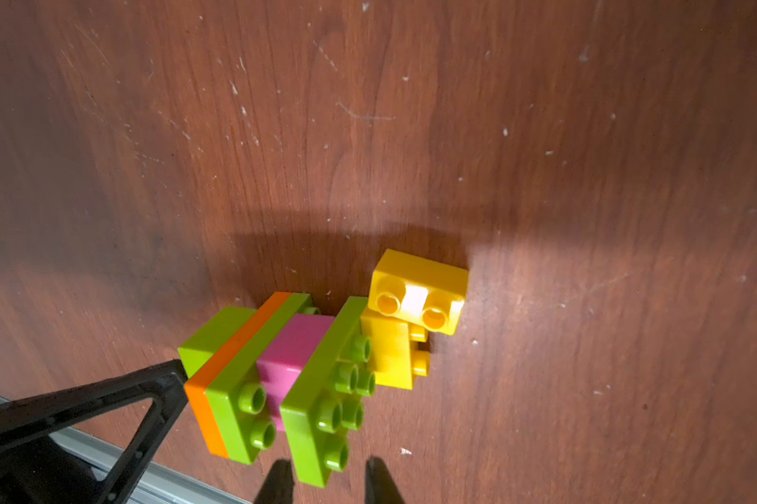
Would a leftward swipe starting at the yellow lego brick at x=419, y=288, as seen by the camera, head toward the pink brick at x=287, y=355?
yes
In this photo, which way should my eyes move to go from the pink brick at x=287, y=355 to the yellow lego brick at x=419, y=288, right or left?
right
